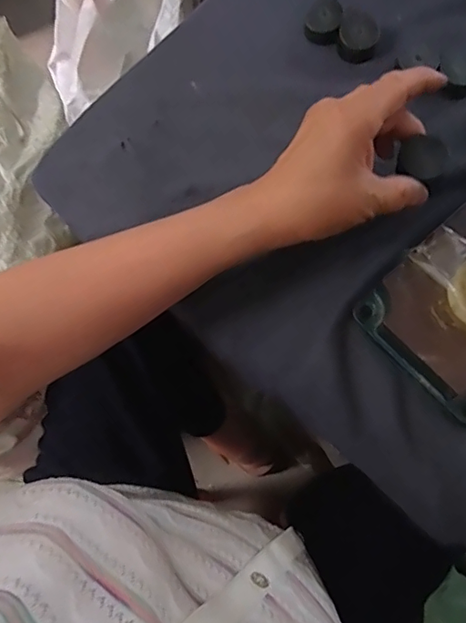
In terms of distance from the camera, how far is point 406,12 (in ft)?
1.514

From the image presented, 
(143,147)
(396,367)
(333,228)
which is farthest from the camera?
(143,147)

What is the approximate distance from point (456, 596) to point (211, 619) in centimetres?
51.5

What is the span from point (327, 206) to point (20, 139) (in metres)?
0.337

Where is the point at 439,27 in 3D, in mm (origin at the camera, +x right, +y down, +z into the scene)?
(183, -249, 460)

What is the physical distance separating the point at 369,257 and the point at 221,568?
236 millimetres

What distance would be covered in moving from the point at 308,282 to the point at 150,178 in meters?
0.160

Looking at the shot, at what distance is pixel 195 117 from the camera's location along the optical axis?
1.448 feet

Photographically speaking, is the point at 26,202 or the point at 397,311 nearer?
the point at 397,311

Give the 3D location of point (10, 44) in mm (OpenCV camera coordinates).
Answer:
(-208, -250, 519)

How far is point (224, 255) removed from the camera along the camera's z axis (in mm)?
320

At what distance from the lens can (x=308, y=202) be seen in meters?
0.309

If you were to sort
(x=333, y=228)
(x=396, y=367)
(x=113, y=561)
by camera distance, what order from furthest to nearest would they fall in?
(x=396, y=367), (x=333, y=228), (x=113, y=561)

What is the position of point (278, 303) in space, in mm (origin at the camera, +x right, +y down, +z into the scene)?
(33, -5, 373)

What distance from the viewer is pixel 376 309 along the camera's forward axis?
362mm

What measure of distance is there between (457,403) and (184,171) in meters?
0.281

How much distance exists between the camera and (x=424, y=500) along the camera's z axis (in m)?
0.325

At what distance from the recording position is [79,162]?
1.386 feet

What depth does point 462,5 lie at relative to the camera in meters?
0.466

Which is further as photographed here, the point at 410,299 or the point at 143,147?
the point at 143,147

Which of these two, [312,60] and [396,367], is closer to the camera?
[396,367]

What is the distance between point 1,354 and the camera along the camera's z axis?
1.014 ft

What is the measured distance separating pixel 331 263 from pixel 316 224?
6.9 centimetres
